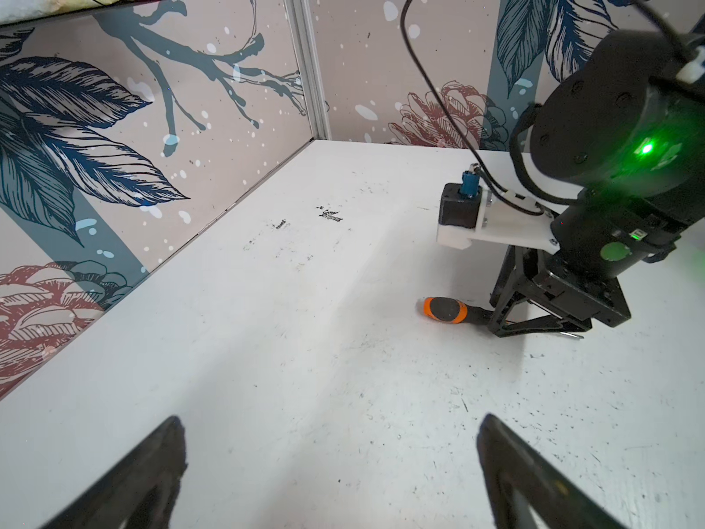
Along the viewing direction, how far away is the surface at (x=31, y=74)?
0.341m
Along the viewing direction, how far away is the surface at (x=300, y=24)?
0.673m
Along the viewing direction, how far away is the surface at (x=175, y=140)?
0.516m
Along the viewing direction, how far away is the surface at (x=283, y=432)?
0.284m
Along the viewing direction, how far away is the surface at (x=412, y=117)?
0.717m
